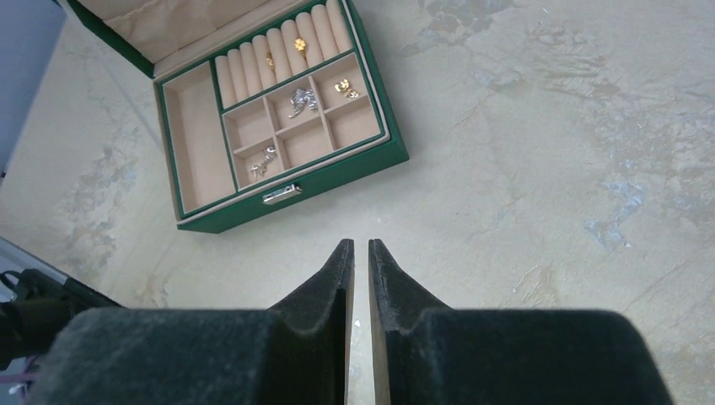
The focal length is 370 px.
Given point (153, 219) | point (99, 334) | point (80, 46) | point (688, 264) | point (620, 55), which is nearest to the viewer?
point (99, 334)

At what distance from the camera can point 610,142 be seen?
12.01 inches

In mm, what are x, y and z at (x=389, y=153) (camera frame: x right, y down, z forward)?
(22, -49, 322)

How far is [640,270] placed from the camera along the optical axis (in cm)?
28.6

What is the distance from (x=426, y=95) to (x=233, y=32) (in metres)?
0.203

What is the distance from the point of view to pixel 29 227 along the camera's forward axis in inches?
19.83

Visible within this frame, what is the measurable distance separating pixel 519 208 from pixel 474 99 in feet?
0.365

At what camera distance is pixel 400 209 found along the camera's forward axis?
0.351 metres

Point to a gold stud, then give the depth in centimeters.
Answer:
(341, 86), 33.6 centimeters

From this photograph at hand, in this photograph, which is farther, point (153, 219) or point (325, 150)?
point (153, 219)

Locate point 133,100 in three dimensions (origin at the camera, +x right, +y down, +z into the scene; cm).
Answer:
(-30.2, -14.1, 47.4)

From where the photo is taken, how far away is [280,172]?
0.341 meters

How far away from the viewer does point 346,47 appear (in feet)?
1.078

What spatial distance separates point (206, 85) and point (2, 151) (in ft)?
1.370

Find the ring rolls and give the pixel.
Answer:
[289, 37]

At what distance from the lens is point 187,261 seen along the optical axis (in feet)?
1.364

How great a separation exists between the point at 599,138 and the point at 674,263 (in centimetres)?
11.3

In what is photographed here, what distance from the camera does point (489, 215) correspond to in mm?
326

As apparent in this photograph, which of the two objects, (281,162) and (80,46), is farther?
(80,46)
